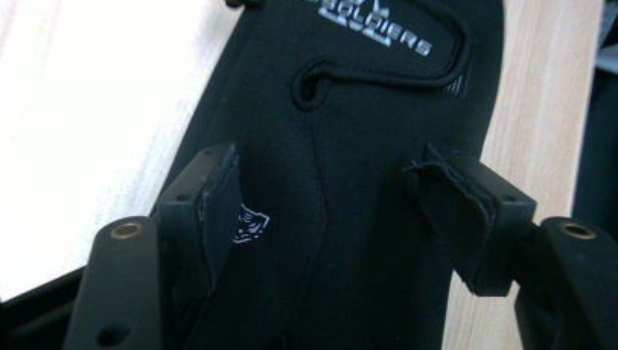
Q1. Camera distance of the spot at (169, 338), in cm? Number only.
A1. 4.6

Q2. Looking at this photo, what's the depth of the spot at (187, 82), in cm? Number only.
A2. 12.7

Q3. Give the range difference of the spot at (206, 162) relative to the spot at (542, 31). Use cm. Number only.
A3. -7.2

